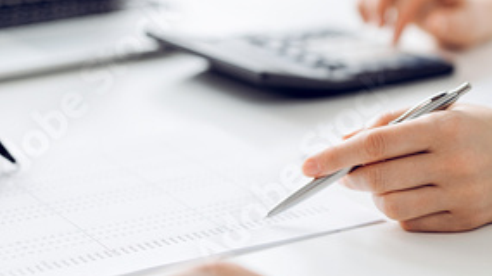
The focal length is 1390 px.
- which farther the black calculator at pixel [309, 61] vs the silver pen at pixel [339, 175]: The black calculator.
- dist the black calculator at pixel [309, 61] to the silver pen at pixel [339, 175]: 22.0 centimetres.
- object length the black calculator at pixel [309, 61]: 19.0 centimetres.
